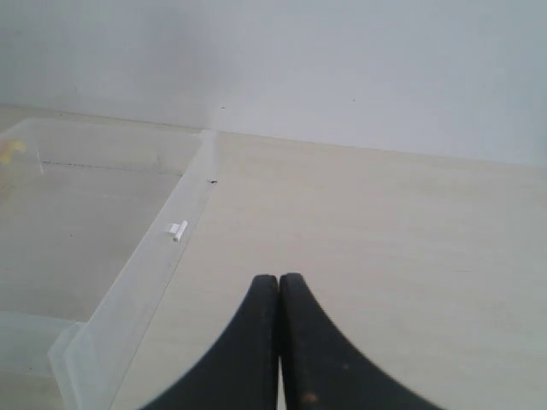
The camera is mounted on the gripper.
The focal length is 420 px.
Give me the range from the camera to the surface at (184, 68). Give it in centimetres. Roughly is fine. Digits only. 66
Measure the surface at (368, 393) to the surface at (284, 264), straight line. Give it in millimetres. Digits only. 366
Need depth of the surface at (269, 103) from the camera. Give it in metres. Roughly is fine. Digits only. 0.68
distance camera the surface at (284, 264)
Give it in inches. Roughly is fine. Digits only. 17
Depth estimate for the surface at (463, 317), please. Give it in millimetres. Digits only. 384
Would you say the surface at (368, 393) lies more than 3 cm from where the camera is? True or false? true
